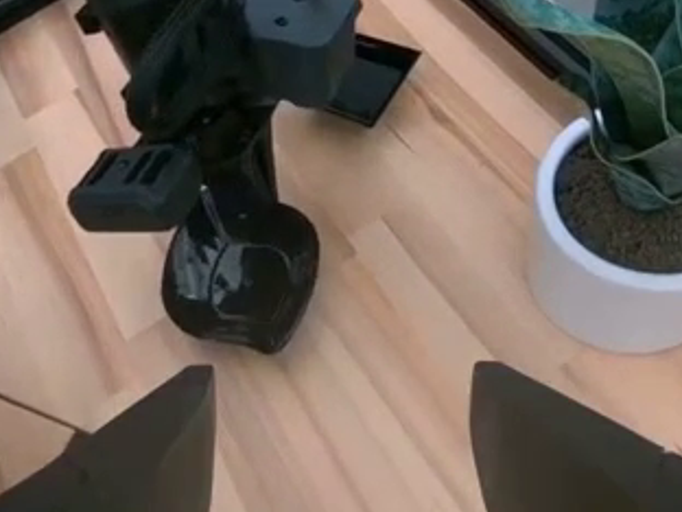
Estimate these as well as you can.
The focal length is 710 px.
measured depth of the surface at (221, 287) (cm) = 34.9
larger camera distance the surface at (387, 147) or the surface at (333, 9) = surface at (387, 147)
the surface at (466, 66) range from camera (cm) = 45.0
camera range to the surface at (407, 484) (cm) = 33.6
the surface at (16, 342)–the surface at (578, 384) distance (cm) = 31.3
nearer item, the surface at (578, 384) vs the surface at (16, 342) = surface at (578, 384)
